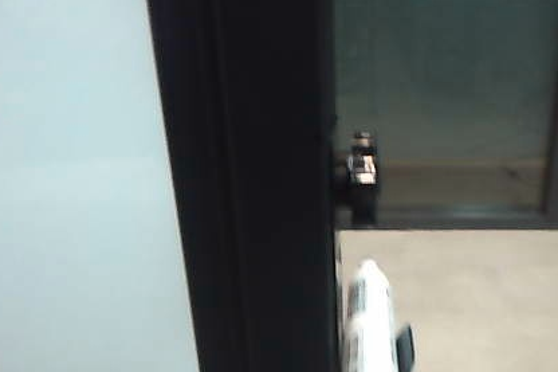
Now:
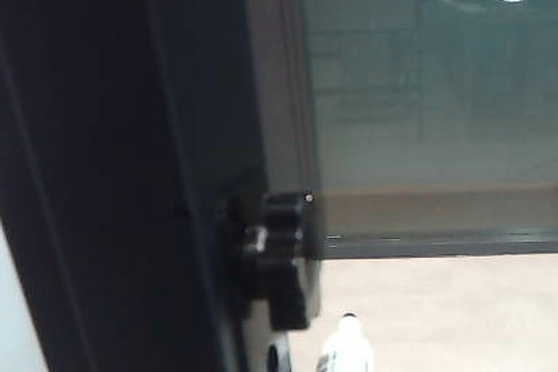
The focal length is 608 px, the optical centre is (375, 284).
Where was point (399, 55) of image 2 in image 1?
[354, 28]
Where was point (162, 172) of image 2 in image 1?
[308, 109]
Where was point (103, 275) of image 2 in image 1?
[253, 182]
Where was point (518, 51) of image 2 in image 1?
[471, 31]
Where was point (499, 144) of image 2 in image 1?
[451, 122]
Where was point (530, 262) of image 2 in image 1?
[477, 238]
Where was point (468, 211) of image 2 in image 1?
[419, 187]
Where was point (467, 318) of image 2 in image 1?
[417, 291]
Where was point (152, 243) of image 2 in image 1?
[292, 160]
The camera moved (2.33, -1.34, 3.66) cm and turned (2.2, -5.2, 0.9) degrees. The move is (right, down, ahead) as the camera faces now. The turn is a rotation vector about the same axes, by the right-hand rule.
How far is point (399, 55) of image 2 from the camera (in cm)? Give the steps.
Same point in image 1: (354, 28)
Lens distortion: small
With the camera's turn undone = (354, 28) rotated by (-2.2, 5.2, -0.9) degrees = (405, 55)
Parallax in x = 405 − 399 = 6 px, too small to triangulate
Depth by eye ≈ 193.9 cm
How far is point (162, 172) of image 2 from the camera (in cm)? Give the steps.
Same point in image 1: (308, 109)
Lens distortion: small
With the camera's turn undone = (308, 109) rotated by (-2.2, 5.2, -0.9) degrees = (361, 136)
Parallax in x = 361 − 162 = 199 px
Pixels from centre = 361 − 375 = -14 px
Depth = (focal length × move right − pixels from centre × move ahead) ÷ parallax = (608 × 2.33 − (-14) × 3.66) ÷ 199 = (1416.64 − (-51.24)) ÷ 199 = 1467.88 ÷ 199 = 7.4 cm
